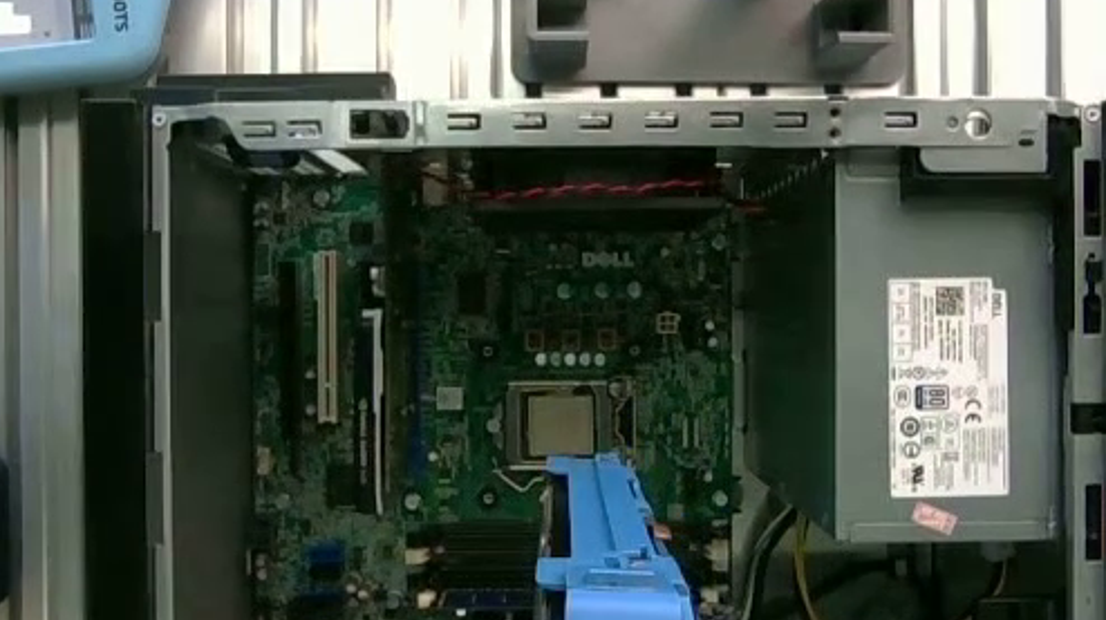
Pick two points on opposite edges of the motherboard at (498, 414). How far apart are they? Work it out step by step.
True span ≈ 24.4 cm
Opposite edges: (254, 413), (731, 416)
Span in the image = √((731 − 254)² + (416 − 413)²) = 477 px
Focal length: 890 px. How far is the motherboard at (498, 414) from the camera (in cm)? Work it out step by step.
Distance = focal length × true span / span in the image = 890 × 24.4 / 477 = 45.5 cm
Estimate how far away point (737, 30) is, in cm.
46.1
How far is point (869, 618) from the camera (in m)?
0.459
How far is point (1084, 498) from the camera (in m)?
0.303
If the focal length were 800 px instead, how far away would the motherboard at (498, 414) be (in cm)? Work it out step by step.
Distance = focal length × true span / span in the image = 800 × 24.4 / 477 = 40.9 cm
